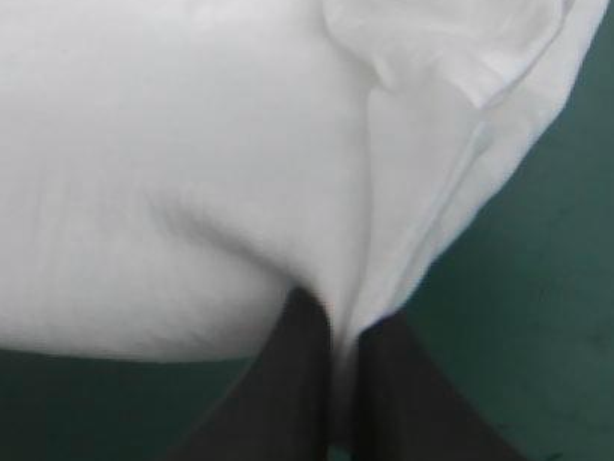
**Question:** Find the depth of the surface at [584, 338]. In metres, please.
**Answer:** 0.254 metres

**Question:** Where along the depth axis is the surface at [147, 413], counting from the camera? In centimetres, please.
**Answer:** 27.8 centimetres

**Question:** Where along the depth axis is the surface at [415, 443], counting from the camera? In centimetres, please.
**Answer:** 7.9 centimetres

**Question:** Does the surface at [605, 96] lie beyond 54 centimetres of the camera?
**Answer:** no

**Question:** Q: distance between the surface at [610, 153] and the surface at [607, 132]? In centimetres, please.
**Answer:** 0.7 centimetres

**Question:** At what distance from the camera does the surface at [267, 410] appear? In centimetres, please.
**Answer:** 8.5 centimetres

